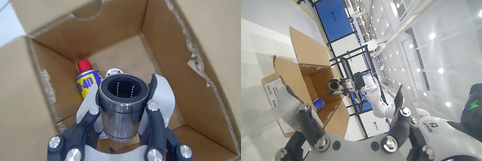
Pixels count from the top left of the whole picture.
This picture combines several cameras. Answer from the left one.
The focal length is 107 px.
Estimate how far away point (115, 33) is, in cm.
26.4
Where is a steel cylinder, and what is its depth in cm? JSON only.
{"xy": [123, 114], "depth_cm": 9.7}
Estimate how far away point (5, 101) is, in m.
0.156
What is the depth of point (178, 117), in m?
0.280
